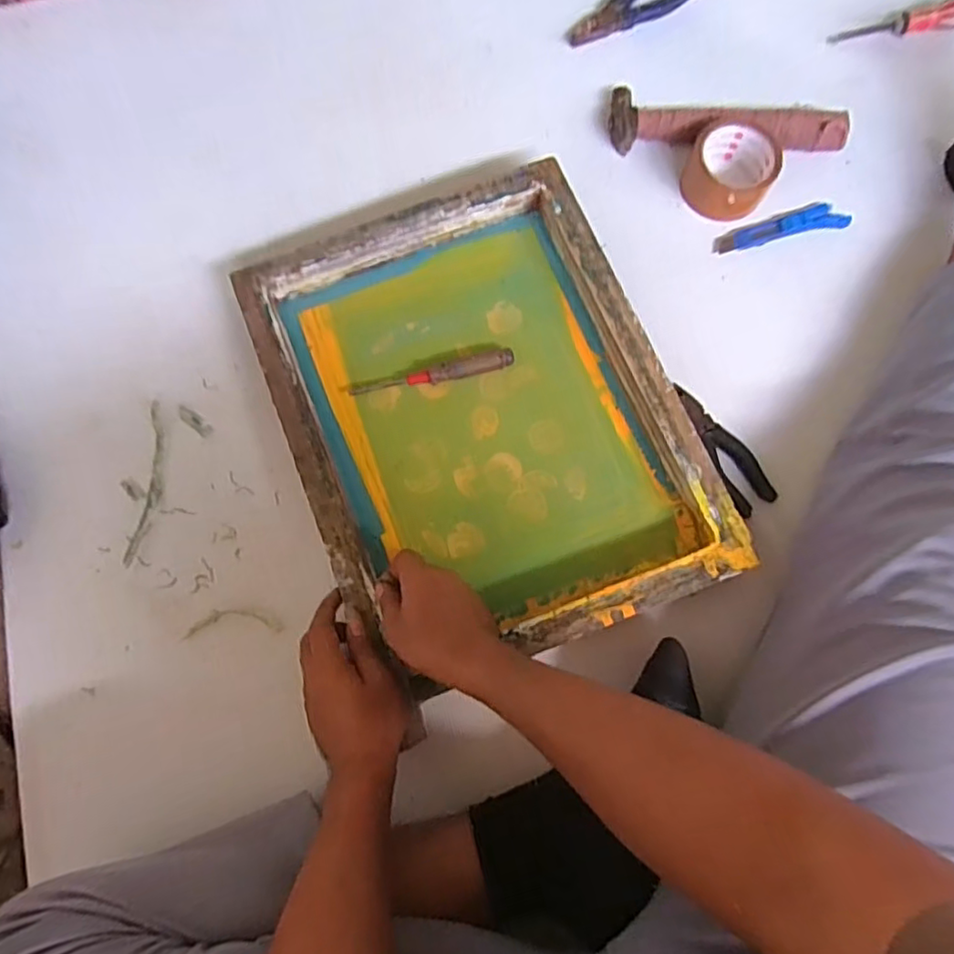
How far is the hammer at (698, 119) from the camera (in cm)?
70.7
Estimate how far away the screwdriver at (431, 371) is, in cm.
63.8
